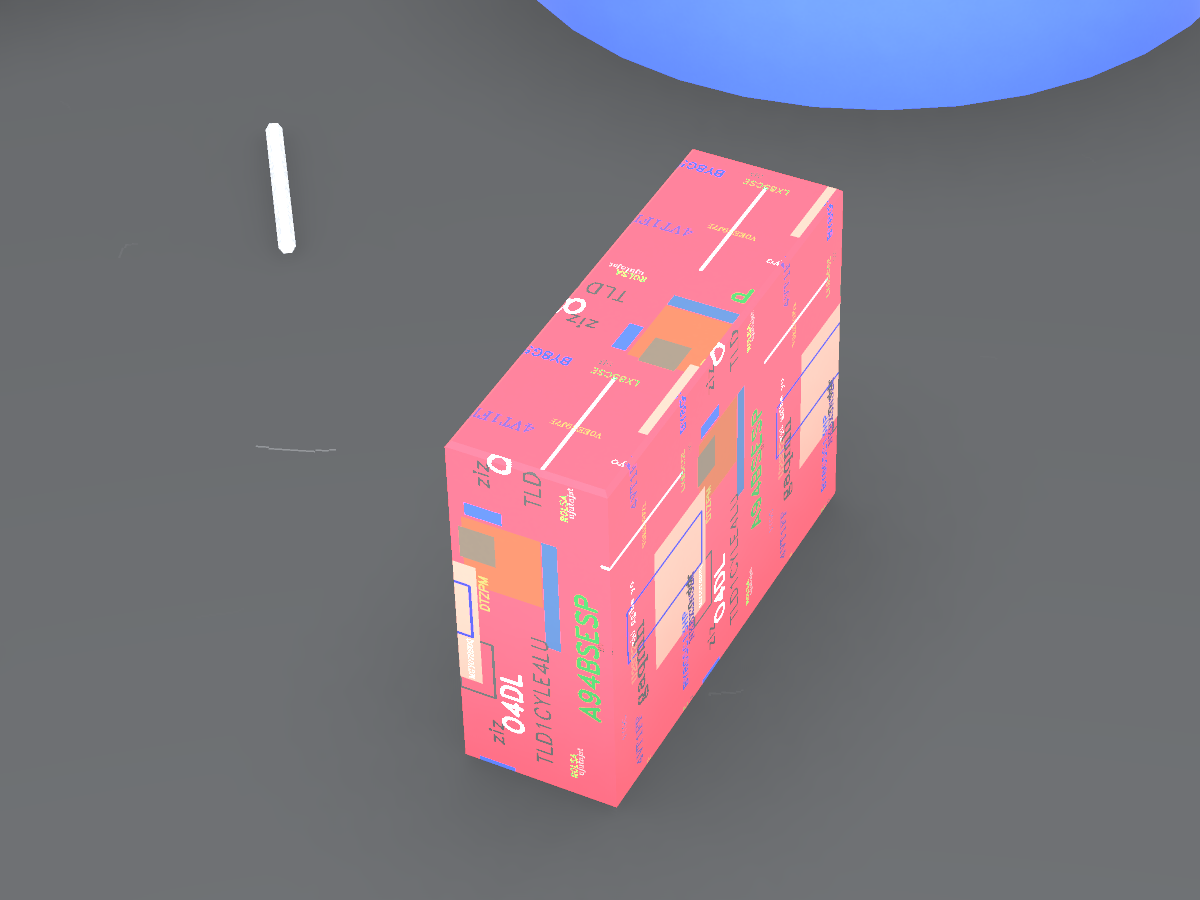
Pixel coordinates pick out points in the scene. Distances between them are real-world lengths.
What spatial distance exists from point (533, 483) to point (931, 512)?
111 millimetres

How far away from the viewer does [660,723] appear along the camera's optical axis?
557 mm

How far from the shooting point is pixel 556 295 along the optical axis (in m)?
0.651

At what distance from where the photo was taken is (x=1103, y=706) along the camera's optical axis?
0.565m

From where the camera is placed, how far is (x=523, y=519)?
0.519 meters

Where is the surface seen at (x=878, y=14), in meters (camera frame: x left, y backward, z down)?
(-0.054, -0.679, -0.085)

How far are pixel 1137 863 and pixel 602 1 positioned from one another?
24.2 cm

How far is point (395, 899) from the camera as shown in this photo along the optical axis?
536 millimetres

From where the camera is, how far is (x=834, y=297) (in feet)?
1.885

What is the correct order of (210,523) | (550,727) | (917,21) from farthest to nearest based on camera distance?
(917,21), (210,523), (550,727)

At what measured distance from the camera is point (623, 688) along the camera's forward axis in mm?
536

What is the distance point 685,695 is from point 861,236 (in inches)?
5.20

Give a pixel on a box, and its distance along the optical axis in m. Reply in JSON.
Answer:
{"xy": [646, 474], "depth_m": 0.519}

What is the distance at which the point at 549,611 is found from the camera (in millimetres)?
528

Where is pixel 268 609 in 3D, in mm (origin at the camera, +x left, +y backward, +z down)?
(56, -587, 27)

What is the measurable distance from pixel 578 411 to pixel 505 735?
0.060 metres

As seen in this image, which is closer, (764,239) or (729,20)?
(764,239)

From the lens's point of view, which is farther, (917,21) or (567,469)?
(917,21)
